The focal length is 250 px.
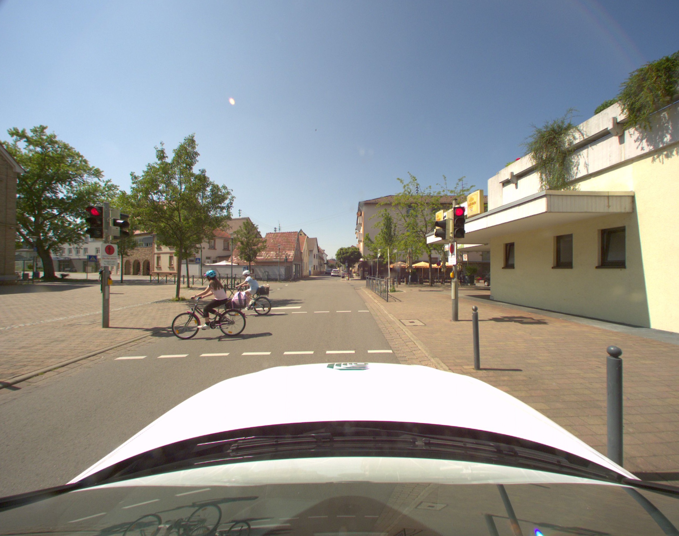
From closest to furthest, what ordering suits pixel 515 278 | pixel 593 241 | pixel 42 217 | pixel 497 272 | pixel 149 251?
pixel 593 241 < pixel 515 278 < pixel 497 272 < pixel 42 217 < pixel 149 251

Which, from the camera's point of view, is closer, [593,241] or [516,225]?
[593,241]

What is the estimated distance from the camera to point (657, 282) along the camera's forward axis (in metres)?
5.47

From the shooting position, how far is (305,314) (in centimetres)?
827

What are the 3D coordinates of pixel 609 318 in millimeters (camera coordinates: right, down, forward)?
(6690, 1295, 6395)

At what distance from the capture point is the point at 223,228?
522 inches

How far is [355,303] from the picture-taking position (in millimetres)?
10864

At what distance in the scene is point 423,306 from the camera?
9.35 m

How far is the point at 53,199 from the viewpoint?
1057 inches

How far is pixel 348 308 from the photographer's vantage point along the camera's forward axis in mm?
9289

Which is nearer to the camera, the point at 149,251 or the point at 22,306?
the point at 22,306

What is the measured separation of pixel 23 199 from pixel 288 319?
120 feet

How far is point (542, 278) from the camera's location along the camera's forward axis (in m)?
8.43

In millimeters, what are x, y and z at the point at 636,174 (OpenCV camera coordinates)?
(6751, -2095, 5864)

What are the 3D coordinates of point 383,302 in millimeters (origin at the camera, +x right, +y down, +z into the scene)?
(1670, 1508, 10827)

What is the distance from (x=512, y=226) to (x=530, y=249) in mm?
1534

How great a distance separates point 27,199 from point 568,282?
43.5 m

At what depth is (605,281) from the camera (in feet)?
21.4

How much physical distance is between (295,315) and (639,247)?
8.81 meters

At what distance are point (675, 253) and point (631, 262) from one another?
30.0 inches

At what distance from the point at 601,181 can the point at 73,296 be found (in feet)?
74.0

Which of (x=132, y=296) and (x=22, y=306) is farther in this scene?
(x=132, y=296)

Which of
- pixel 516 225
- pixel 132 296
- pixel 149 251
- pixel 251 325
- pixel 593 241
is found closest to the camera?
pixel 251 325
